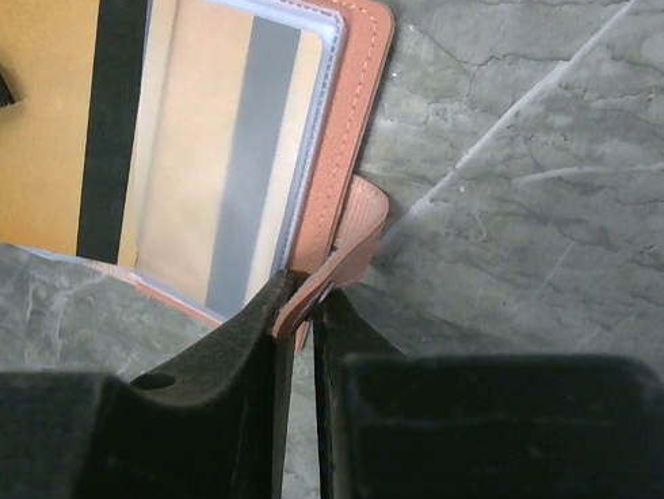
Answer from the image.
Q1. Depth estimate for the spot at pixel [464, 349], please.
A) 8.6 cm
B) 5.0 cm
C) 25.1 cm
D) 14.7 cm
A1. D

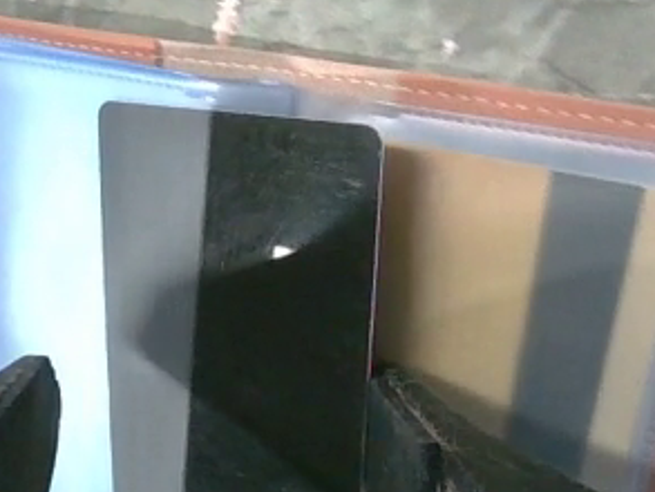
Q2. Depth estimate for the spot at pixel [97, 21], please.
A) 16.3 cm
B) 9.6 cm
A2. A

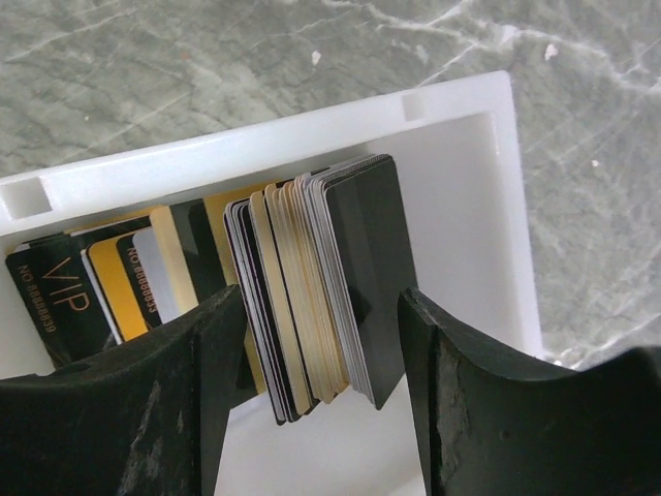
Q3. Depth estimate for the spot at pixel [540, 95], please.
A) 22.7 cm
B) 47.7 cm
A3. A

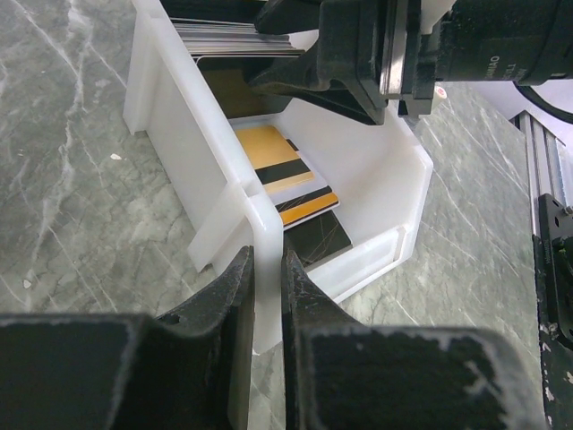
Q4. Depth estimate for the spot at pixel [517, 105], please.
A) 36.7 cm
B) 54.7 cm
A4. B

